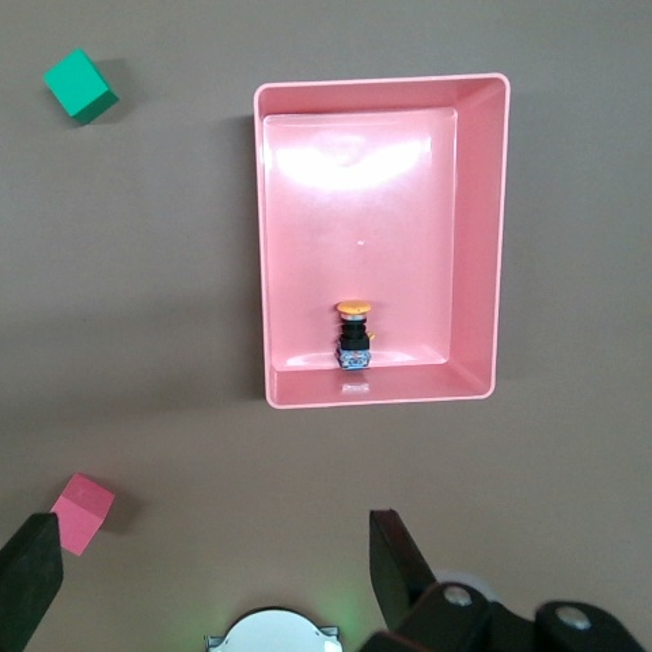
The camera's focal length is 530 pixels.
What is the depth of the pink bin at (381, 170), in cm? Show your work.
Actual size ≈ 33.3 cm
Edge pixels: (380, 80), (394, 401)
Apparent size = √((394 − 380)² + (401 − 80)²) = 321 px
Depth = focal length × actual size / apparent size = 530 × 33.3 / 321 = 55.0 cm
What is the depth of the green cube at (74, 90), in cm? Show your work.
Actual size ≈ 5.1 cm
Edge pixels: (60, 101), (100, 73)
Apparent size = √((100 − 60)² + (101 − 73)²) = 49 px
Depth = focal length × actual size / apparent size = 530 × 5.1 / 49 = 55.2 cm
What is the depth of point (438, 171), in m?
0.603
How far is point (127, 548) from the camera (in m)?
0.719
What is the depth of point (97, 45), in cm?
57.3
